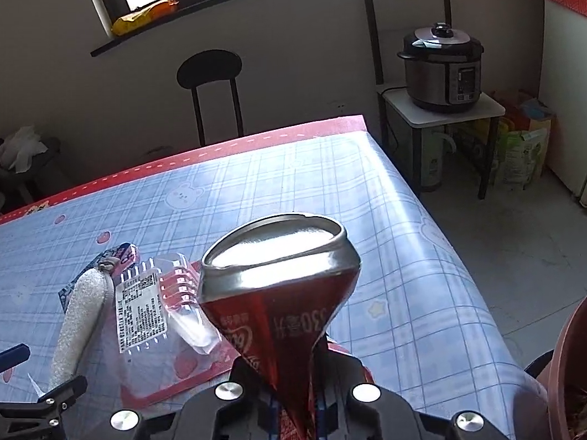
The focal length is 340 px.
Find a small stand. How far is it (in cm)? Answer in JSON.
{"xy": [445, 116], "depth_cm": 98.8}
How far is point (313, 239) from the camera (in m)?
0.09
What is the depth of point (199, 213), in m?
0.42
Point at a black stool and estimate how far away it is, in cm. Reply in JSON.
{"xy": [209, 69], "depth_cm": 99.1}
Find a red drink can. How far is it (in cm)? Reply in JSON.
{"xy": [280, 286], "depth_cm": 8.0}
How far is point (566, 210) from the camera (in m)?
1.12
